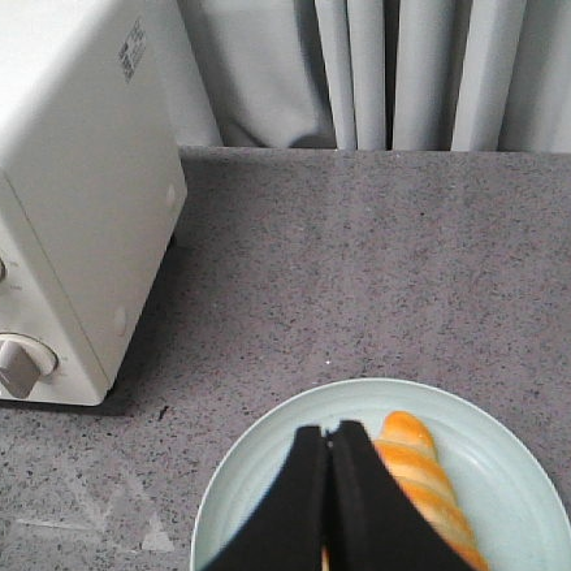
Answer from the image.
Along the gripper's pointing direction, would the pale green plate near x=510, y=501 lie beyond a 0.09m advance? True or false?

true

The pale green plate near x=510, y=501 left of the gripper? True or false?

false

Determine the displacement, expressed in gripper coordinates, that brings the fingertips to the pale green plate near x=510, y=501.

right: 0.099m, down: 0.163m, forward: 0.198m

